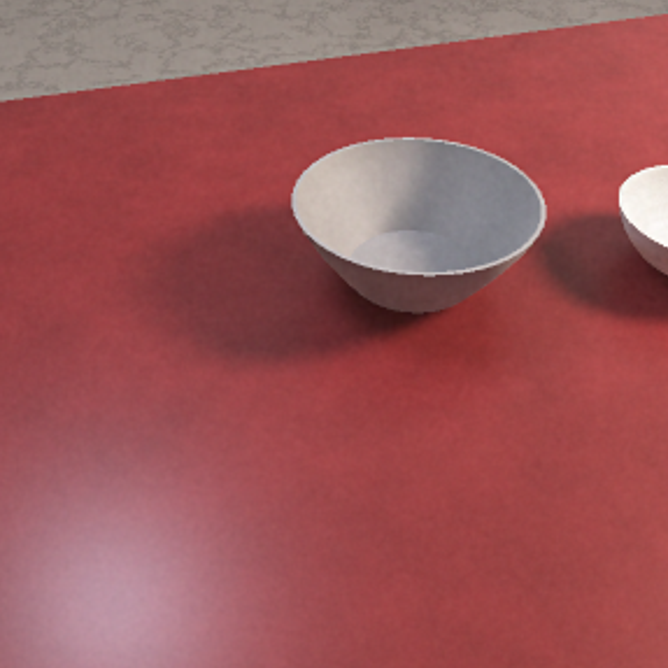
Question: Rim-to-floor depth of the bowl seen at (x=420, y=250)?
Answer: 6 centimetres.

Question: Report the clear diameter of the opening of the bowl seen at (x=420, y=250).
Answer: 17 centimetres.

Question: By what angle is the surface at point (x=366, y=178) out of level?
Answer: 59 deg.

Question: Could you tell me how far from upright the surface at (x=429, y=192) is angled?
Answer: 34 deg.

